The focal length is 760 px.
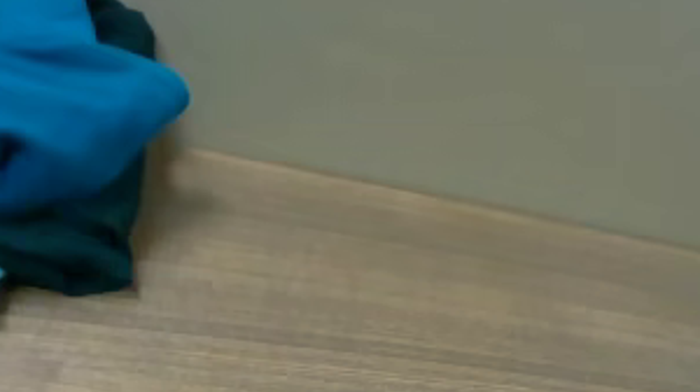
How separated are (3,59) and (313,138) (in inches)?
9.58

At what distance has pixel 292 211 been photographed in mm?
555

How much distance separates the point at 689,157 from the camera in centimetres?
61.2

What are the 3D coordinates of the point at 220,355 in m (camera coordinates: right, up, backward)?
(-0.065, -0.082, -0.391)

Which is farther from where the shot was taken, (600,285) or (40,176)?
(600,285)

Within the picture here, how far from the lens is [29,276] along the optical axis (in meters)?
0.40

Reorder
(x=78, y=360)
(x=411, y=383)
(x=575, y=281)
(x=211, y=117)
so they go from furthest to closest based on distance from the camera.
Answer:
(x=211, y=117) → (x=575, y=281) → (x=411, y=383) → (x=78, y=360)

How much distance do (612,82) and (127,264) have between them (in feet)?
1.26

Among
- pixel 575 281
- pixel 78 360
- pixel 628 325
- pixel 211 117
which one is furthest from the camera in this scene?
pixel 211 117

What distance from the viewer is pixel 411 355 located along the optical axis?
1.389 feet

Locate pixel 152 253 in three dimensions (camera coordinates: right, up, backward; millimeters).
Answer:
(-116, -35, -466)

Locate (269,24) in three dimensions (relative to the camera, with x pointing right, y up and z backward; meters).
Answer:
(-0.056, 0.122, -0.574)

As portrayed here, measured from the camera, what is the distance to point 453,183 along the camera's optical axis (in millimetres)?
629

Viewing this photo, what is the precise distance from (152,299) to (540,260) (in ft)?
0.95

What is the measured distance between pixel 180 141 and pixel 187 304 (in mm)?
221

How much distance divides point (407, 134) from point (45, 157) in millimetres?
295

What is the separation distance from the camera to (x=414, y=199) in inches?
24.34

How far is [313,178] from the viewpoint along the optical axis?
613mm

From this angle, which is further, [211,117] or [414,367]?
[211,117]

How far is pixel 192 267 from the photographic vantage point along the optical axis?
461mm

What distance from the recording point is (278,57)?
58.5 cm

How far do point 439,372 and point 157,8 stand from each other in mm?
333

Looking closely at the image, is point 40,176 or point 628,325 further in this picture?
point 628,325
